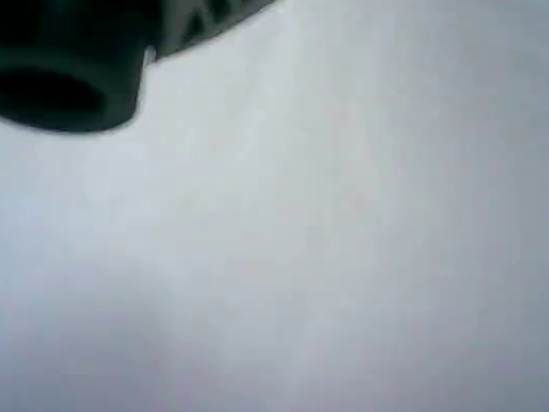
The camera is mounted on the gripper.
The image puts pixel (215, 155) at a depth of one hundred eighty-three millimetres.
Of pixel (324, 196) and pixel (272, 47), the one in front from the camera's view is pixel (272, 47).
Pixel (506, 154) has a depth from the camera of one hundred seventy-seven millimetres.
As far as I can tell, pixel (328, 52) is one hundred sixty millimetres from the camera.
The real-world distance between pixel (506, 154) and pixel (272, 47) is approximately ninety-six millimetres.
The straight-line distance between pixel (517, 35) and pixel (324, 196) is eighty-eight millimetres.
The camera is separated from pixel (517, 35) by one hundred fifty-four millimetres.
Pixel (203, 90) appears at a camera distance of one hundred sixty-nine millimetres.
